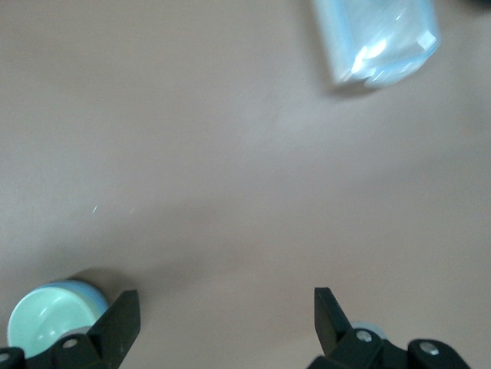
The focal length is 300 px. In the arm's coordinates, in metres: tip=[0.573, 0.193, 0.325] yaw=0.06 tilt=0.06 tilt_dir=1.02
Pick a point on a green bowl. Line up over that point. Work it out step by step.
Green bowl: pixel (43, 322)
Where the gripper would land: (232, 209)
Gap right in the picture ≈ -0.273 m
Gap up in the picture ≈ -0.150 m
Picture right, in the arm's axes = (cos(yaw), sin(yaw)) = (cos(0.06), sin(0.06)) = (0.998, 0.060)
Picture up, in the arm's axes = (-sin(yaw), cos(yaw)) = (-0.060, 0.998)
Move = gap right · picture right + gap up · picture up = -0.273 · (0.998, 0.060) + (-0.150) · (-0.060, 0.998) = (-0.263, -0.166) m
Goal = tip + move = (0.573, 0.193) + (-0.263, -0.166) = (0.310, 0.027) m
Length of the move = √((-0.263)² + (-0.166)²) = 0.311 m
Lined up before moving (within 0.02 m)? 0.311 ≥ 0.02, so no
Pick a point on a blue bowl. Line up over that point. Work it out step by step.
Blue bowl: pixel (82, 290)
Where the gripper would land: (232, 209)
Gap right in the picture ≈ -0.219 m
Gap up in the picture ≈ -0.107 m
Picture right, in the arm's axes = (cos(yaw), sin(yaw)) = (cos(0.06), sin(0.06)) = (0.998, 0.060)
Picture up, in the arm's axes = (-sin(yaw), cos(yaw)) = (-0.060, 0.998)
Move = gap right · picture right + gap up · picture up = -0.219 · (0.998, 0.060) + (-0.107) · (-0.060, 0.998) = (-0.212, -0.120) m
Goal = tip + move = (0.573, 0.193) + (-0.212, -0.120) = (0.361, 0.073) m
Length of the move = √((-0.212)² + (-0.120)²) = 0.244 m
Lined up before moving (within 0.02 m)? 0.244 ≥ 0.02, so no
